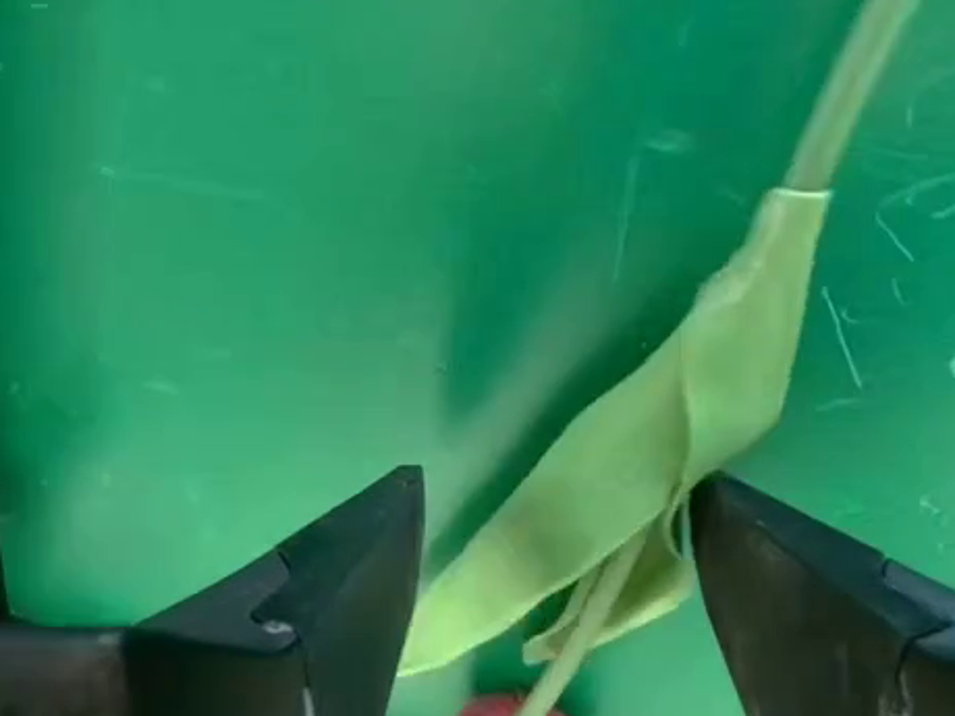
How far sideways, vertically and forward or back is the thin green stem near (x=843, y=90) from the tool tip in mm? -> 29 millimetres to the right, 60 millimetres up, 13 millimetres back
